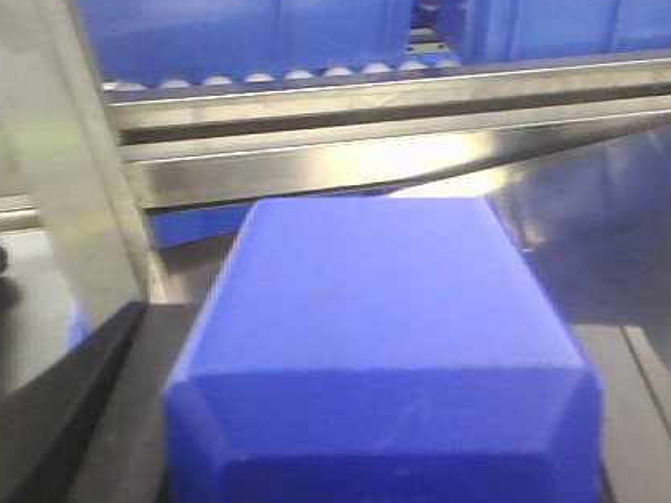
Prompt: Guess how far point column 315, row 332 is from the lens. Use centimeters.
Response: 8.3 cm.

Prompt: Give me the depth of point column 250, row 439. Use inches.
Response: 2.9 in.

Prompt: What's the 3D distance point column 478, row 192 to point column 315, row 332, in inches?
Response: 20.8 in.

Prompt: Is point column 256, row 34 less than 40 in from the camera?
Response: Yes.

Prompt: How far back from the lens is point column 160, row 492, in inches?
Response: 3.1 in.

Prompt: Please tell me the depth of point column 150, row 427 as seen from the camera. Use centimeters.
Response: 8.8 cm.

